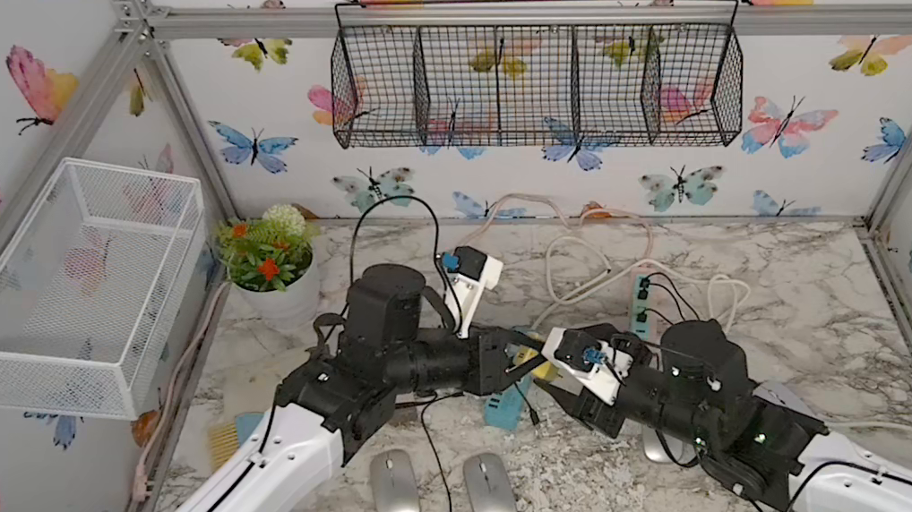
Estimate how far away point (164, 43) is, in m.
0.980
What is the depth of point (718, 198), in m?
1.241
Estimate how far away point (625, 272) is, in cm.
113.3
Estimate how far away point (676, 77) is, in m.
1.005
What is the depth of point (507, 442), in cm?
95.9
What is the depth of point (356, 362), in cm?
60.8
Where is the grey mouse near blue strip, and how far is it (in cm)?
(492, 497), 88.9 cm
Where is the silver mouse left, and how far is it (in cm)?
(393, 474), 90.9 cm
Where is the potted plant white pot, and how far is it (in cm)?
(257, 305), 102.5 cm
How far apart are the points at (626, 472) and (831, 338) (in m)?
0.414
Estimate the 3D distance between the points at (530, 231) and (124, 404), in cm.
73.0
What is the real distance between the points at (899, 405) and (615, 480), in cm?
44.5
